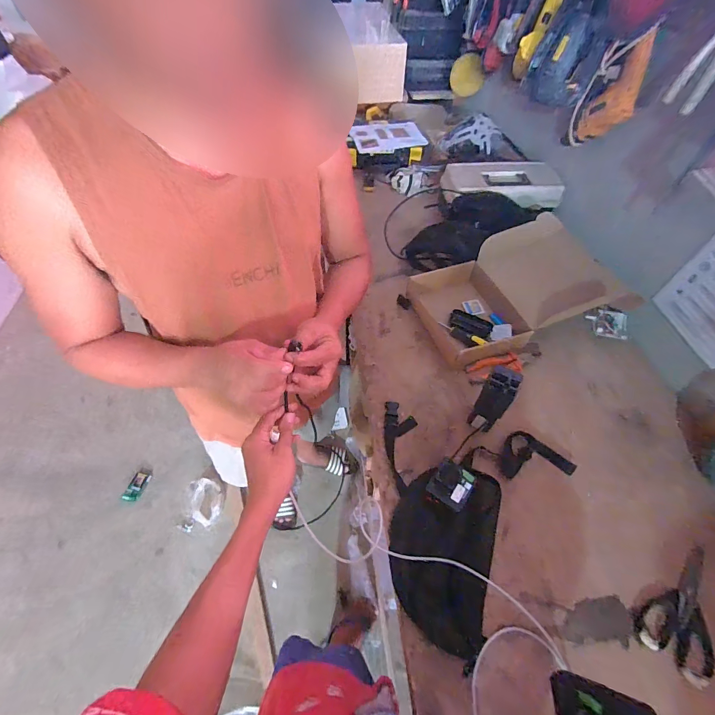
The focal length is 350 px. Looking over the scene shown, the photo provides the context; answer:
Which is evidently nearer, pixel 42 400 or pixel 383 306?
pixel 383 306

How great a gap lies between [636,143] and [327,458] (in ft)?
4.674

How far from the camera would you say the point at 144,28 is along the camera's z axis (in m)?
0.368

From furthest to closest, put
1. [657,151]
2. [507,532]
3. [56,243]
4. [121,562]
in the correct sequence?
[121,562] → [657,151] → [507,532] → [56,243]

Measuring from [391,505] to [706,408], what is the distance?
2.376ft

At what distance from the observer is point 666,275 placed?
32.57 inches

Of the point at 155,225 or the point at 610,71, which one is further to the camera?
the point at 610,71

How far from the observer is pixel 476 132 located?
51.25 inches

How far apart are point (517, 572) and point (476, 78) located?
6.227 feet

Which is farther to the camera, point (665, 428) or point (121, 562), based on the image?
point (121, 562)

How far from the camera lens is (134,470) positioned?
1504mm

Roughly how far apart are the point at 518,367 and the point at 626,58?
0.790 m

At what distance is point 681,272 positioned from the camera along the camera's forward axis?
0.793 metres

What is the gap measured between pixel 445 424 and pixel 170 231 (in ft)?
2.016

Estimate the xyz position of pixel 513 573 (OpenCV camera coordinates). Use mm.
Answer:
(261, 362, 581)

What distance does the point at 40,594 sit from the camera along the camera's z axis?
1273mm

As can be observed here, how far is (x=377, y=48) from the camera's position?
1.726 m

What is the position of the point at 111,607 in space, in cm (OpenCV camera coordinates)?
(-90.1, 91.4, 126.9)

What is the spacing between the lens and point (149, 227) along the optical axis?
433 millimetres

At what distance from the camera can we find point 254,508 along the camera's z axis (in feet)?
1.461

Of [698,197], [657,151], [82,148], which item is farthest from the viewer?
[657,151]

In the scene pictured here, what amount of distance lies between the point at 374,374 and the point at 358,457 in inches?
31.17

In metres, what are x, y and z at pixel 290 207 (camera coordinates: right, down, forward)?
(-0.102, -0.229, 0.528)
